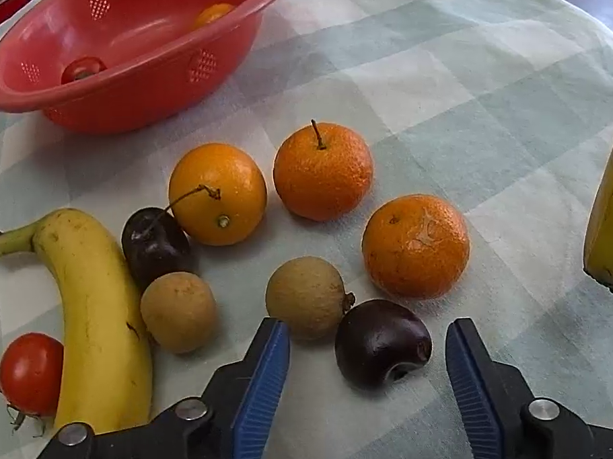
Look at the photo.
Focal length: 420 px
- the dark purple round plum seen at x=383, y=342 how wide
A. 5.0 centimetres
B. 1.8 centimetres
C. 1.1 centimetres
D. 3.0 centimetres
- D
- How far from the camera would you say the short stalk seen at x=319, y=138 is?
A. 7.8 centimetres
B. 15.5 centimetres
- B
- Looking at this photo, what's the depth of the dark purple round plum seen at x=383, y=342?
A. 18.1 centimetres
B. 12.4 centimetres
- B
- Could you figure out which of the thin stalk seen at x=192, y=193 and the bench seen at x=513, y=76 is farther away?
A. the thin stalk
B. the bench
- B
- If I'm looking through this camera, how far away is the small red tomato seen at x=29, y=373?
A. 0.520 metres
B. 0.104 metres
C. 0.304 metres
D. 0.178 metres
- B
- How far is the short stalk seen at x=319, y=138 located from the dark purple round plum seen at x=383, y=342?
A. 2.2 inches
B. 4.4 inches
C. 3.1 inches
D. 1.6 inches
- C
